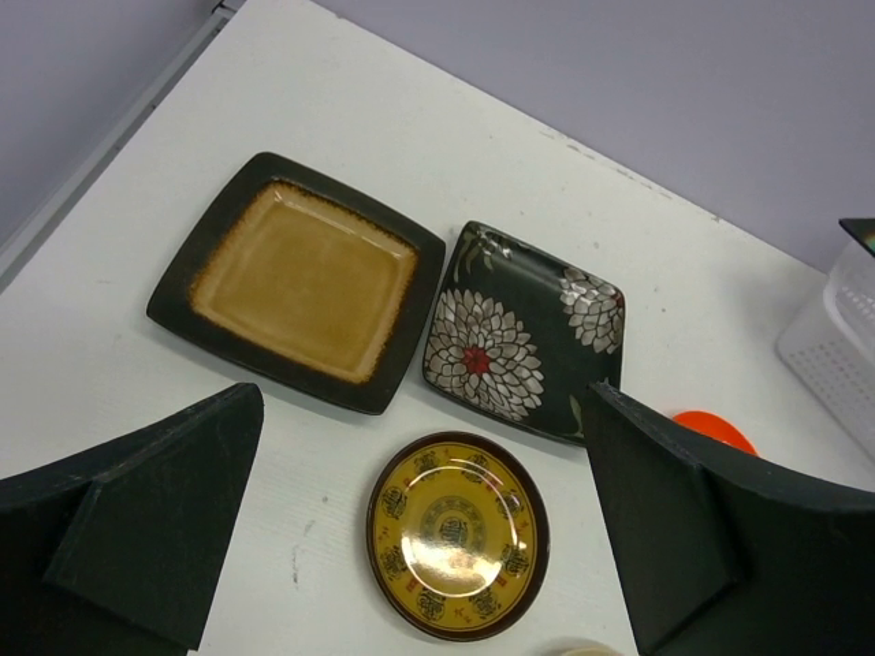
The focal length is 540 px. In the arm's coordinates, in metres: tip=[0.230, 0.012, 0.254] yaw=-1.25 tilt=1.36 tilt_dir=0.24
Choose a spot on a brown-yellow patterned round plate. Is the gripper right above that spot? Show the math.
Brown-yellow patterned round plate: pixel (458, 533)
Where the gripper would land: (299, 518)
Gap right in the picture ≈ 0.120 m
Gap up in the picture ≈ -0.006 m
Picture right, in the arm's axes = (cos(yaw), sin(yaw)) = (cos(-1.25), sin(-1.25)) = (0.315, -0.949)
Picture up, in the arm's axes = (-sin(yaw), cos(yaw)) = (0.949, 0.315)
Move = gap right × picture right + gap up × picture up = 0.120 × (0.315, -0.949) + (-0.006) × (0.949, 0.315) = (0.032, -0.116) m
New position = tip + move = (0.230, 0.012) + (0.032, -0.116) = (0.262, -0.104) m
Distance to move = √(0.032² + (-0.116)²) = 0.120 m
Lined up (within 0.02 m)? 0.120 ≥ 0.02, so no
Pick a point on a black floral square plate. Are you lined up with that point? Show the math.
Black floral square plate: pixel (520, 335)
Where the gripper would land: (299, 518)
Gap right in the picture ≈ 0.184 m
Gap up in the picture ≈ 0.171 m
Picture right, in the arm's axes = (cos(yaw), sin(yaw)) = (cos(-1.25), sin(-1.25)) = (0.315, -0.949)
Picture up, in the arm's axes = (-sin(yaw), cos(yaw)) = (0.949, 0.315)
Move = gap right × picture right + gap up × picture up = 0.184 × (0.315, -0.949) + 0.171 × (0.949, 0.315) = (0.220, -0.121) m
New position = tip + move = (0.230, 0.012) + (0.220, -0.121) = (0.450, -0.109) m
Distance to move = √(0.220² + (-0.121)²) = 0.251 m
Lined up (within 0.02 m)? 0.251 ≥ 0.02, so no
